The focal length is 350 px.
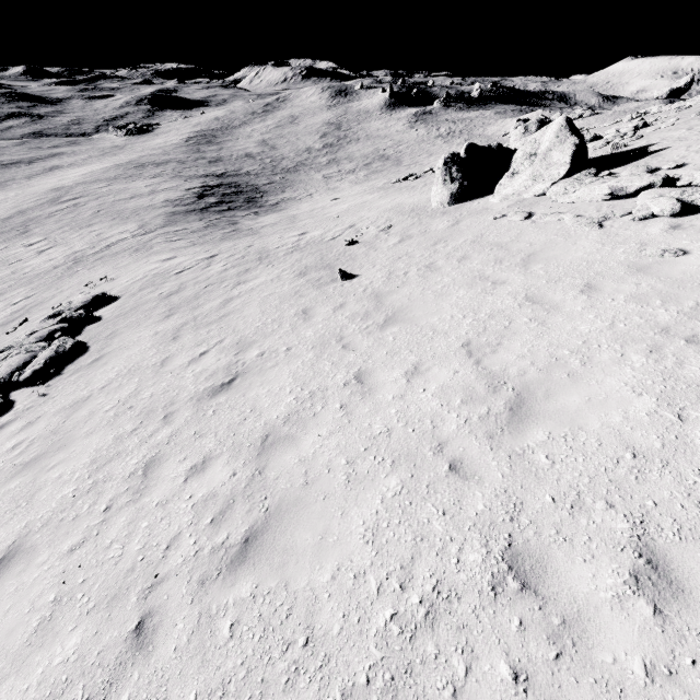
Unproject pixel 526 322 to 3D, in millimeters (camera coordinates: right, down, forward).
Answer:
(3580, -565, 7094)

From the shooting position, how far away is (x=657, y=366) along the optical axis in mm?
5164

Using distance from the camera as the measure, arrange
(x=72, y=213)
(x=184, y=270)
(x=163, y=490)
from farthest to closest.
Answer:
(x=72, y=213)
(x=184, y=270)
(x=163, y=490)

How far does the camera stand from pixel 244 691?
10.9 feet

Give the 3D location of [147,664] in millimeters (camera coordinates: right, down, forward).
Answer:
(-2147, 3327, 3703)

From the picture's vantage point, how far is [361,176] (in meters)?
47.8

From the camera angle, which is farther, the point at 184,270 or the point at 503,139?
the point at 503,139

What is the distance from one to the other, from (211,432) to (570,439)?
19.6ft

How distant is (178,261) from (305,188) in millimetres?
29971

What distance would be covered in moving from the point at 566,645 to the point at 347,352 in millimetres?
5933

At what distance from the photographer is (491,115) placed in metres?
76.4

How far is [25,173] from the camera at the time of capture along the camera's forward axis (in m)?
69.9

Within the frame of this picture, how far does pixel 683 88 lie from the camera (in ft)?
160

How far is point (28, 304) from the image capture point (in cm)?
1988

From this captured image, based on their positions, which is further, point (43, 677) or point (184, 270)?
point (184, 270)

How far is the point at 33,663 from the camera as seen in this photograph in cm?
398

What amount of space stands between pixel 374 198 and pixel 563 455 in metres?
27.7

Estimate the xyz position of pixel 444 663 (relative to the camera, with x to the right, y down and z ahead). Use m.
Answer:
(0.85, 2.80, 3.13)

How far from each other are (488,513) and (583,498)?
1.05 meters

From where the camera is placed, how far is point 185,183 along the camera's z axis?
148 ft

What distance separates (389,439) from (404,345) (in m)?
2.69

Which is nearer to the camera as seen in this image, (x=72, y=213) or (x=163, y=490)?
(x=163, y=490)

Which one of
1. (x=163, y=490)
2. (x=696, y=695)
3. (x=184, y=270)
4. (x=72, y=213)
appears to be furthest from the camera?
(x=72, y=213)
